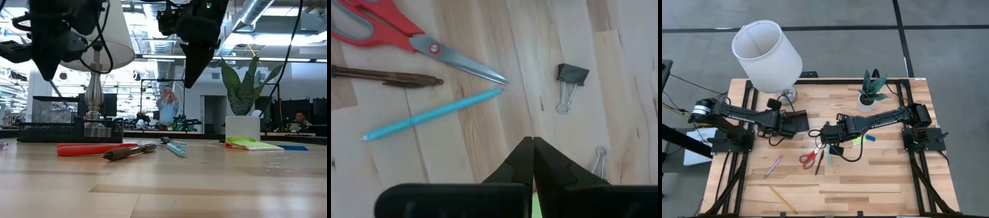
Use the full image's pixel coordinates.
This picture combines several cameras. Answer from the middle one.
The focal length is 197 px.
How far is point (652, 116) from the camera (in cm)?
26.8
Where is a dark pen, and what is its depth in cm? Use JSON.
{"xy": [380, 76], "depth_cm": 18.7}
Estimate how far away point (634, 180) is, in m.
0.266
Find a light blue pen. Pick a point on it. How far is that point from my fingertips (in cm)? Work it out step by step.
Where the fingertips would meet: pixel (532, 143), depth ≈ 10.9 cm
Light blue pen: pixel (431, 115), depth ≈ 19.7 cm
Forward = object depth - fingertip depth = 19.7 - 10.9 = 8.8 cm
Right of the fingertips ≈ -9.3 cm
Down from the fingertips ≈ -1.3 cm
Distance = sqrt(forward^2 + right^2 + down^2) = sqrt(8.8^2 + (-9.3)^2 + (-1.3)^2) = 12.9 cm
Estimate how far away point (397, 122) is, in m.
0.191
